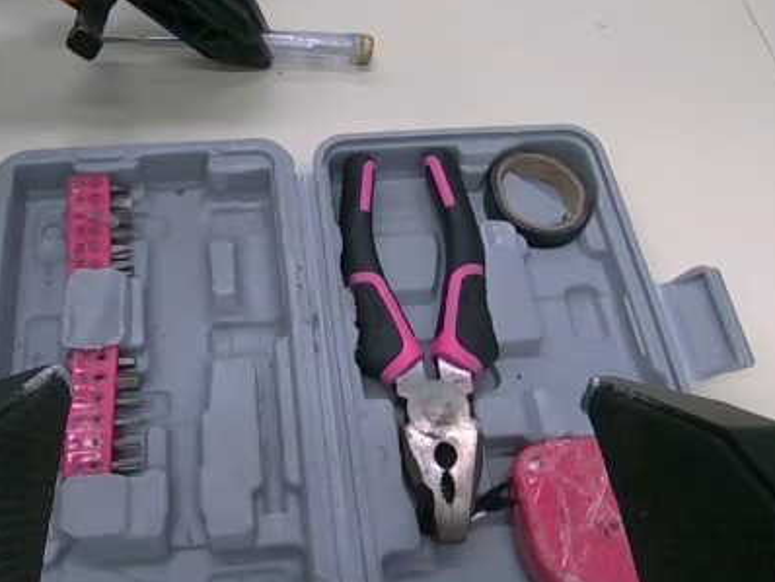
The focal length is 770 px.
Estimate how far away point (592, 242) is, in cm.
30.4
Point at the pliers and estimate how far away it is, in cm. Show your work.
Pixel: (441, 433)
Edges: (356, 356), (495, 336)
Size in the image = √((495 - 356)² + (356 - 336)²) = 140 px
Real size ≈ 5.0 cm
Depth = focal length · real size / size in the image = 770 · 5.0 / 140 = 27.5 cm
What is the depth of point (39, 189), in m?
0.297
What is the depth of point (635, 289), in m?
0.289
